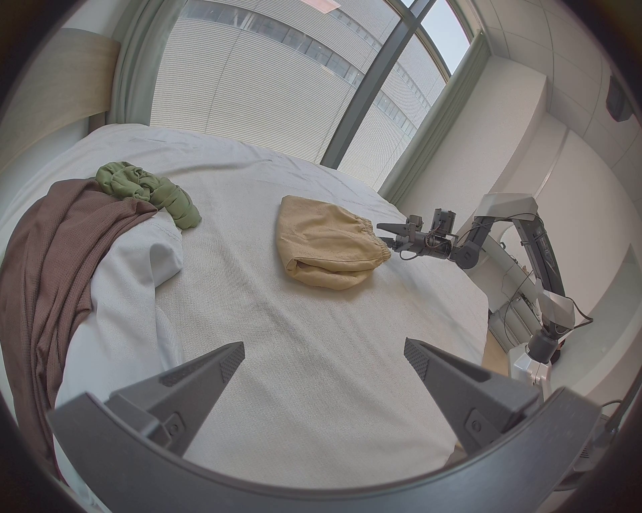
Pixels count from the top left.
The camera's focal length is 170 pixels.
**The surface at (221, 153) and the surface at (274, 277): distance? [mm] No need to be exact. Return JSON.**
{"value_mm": 608}

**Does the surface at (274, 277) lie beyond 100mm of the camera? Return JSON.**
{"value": true}

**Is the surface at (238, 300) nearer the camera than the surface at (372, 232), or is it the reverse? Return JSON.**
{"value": "surface at (238, 300)"}

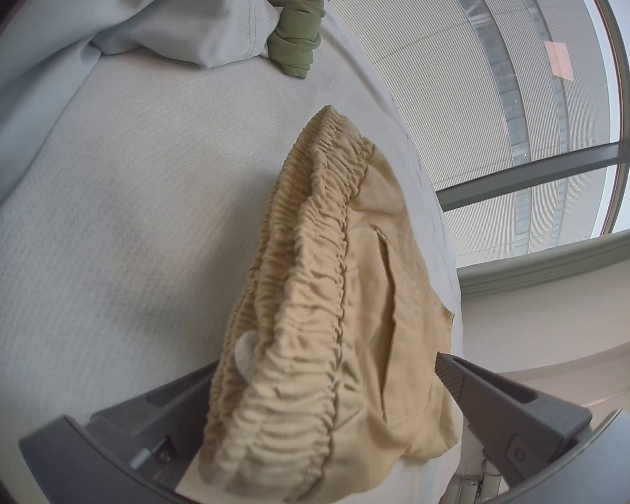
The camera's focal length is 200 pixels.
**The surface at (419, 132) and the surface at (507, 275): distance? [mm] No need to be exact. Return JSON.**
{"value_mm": 1410}

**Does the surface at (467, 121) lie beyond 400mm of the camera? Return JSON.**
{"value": true}

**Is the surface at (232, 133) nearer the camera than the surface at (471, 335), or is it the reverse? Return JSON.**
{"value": "surface at (232, 133)"}

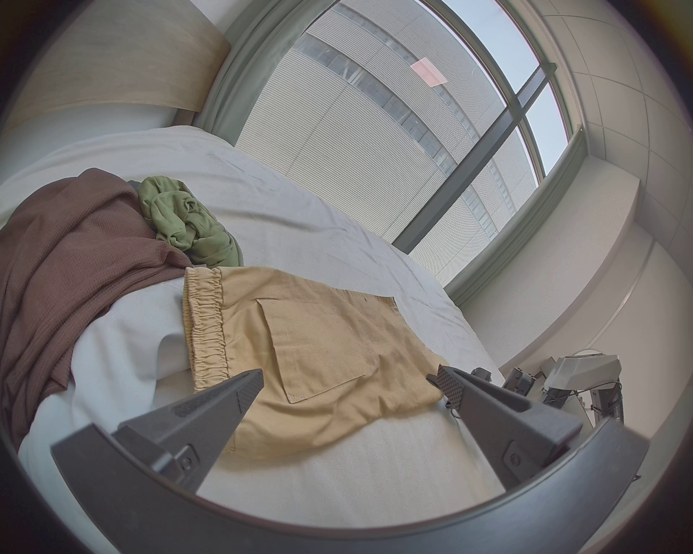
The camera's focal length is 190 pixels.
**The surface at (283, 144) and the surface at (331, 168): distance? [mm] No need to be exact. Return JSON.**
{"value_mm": 326}

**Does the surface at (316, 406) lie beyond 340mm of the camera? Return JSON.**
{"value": false}

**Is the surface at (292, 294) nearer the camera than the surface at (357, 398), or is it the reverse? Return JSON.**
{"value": "surface at (357, 398)"}

